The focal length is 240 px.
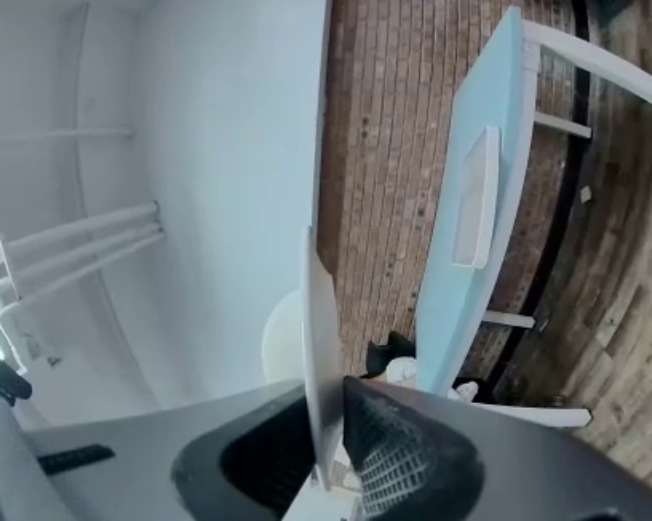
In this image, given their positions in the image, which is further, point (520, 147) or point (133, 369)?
point (133, 369)

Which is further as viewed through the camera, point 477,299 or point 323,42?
point 323,42

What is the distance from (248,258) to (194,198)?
588 millimetres

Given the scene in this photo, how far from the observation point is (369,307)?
5.201 ft

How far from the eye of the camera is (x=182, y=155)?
147.7 cm

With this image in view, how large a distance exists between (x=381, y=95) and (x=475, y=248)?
1080 millimetres

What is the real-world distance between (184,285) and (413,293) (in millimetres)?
1846

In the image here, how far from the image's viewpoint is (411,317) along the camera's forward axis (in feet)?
4.948

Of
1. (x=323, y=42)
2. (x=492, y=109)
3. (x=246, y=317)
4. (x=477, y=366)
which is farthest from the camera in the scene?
(x=246, y=317)

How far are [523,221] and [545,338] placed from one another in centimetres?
68.3

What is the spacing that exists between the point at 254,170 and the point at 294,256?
22.50 inches

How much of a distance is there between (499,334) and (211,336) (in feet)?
7.643

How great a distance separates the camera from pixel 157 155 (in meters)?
1.553

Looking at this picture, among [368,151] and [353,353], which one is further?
[353,353]

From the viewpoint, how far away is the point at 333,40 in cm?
106.2

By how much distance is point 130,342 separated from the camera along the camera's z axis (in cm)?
188.3

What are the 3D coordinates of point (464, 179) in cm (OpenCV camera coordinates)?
(39.5, -23.3, 61.2)

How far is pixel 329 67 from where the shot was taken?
1129mm

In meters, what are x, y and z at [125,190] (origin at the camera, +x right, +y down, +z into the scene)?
(-1.686, -0.580, 1.661)

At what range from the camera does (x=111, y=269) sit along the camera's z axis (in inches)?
64.74

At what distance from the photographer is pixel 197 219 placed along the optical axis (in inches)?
64.12

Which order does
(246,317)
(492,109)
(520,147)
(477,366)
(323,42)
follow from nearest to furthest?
1. (520,147)
2. (492,109)
3. (323,42)
4. (477,366)
5. (246,317)

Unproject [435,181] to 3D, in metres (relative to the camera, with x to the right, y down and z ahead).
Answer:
(0.582, -0.424, 1.179)
